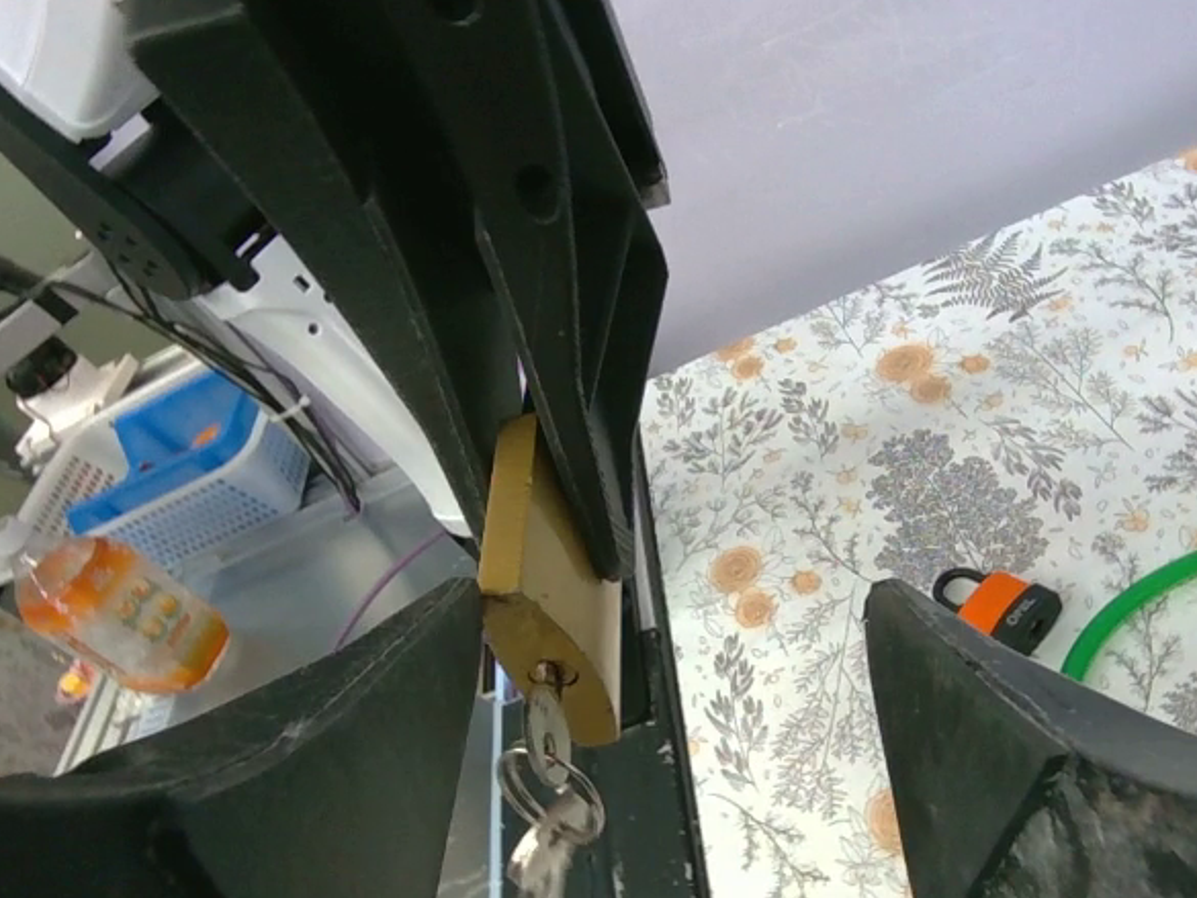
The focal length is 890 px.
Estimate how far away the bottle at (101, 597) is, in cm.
69.4
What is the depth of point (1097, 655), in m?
0.48
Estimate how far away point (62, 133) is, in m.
0.36
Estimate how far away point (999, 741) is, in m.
0.09
